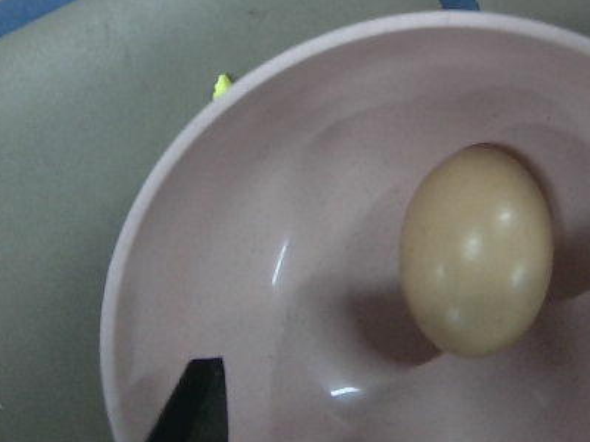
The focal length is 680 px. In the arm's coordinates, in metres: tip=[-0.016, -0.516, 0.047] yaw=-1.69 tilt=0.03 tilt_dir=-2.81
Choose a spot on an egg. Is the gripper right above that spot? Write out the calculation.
Egg: at (477, 249)
Where the gripper would land: (415, 332)
Error right in the image ≈ 0.015 m
Error up in the image ≈ 0.025 m
Image right, in the arm's axes = (cos(yaw), sin(yaw)) = (cos(-1.69), sin(-1.69)) = (-0.119, -0.993)
Image up, in the arm's axes = (-sin(yaw), cos(yaw)) = (0.993, -0.119)
Move = error right · image right + error up · image up = 0.015 · (-0.119, -0.993) + 0.025 · (0.993, -0.119) = (0.023, -0.018) m
Goal = tip + move = (-0.016, -0.516) + (0.023, -0.018) = (0.007, -0.534) m
Length of the move = √(0.023² + (-0.018)²) = 0.029 m
Lined up (within 0.02 m)? 0.029 ≥ 0.02, so no
